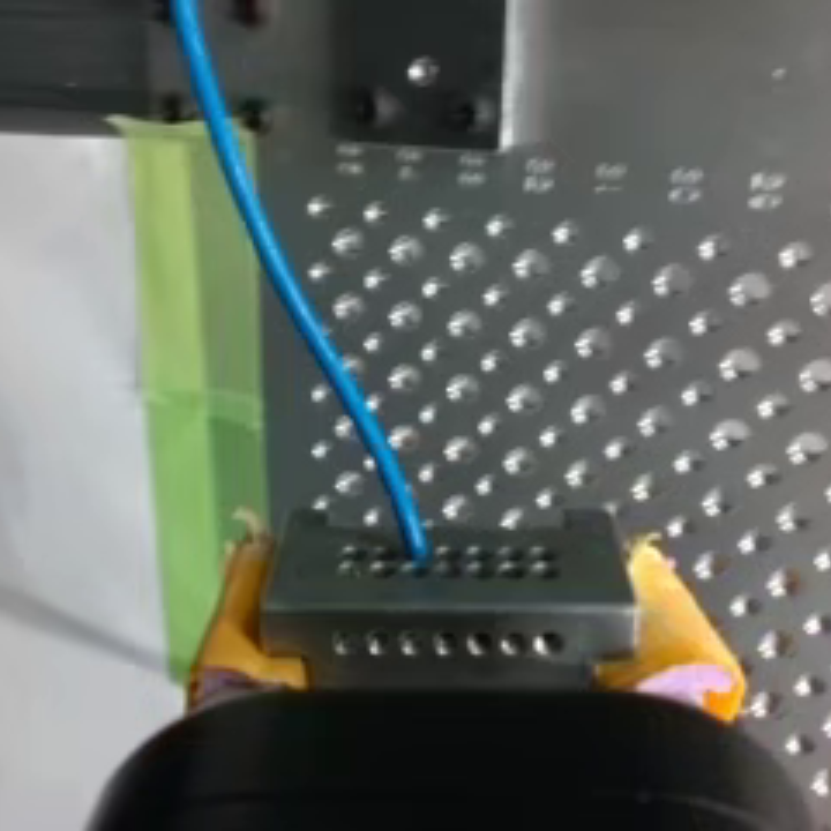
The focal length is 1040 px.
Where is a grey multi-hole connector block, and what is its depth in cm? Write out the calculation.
Location: (503, 614)
Edges: (264, 599), (631, 599)
Apparent size = 631 - 264 = 367 px
Physical size ~ 4.0 cm
Depth = focal length * physical size / apparent size = 1040 * 4.0 / 367 = 11.3 cm
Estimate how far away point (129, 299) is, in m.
0.365
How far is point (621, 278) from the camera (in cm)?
28.4
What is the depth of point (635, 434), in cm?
29.7
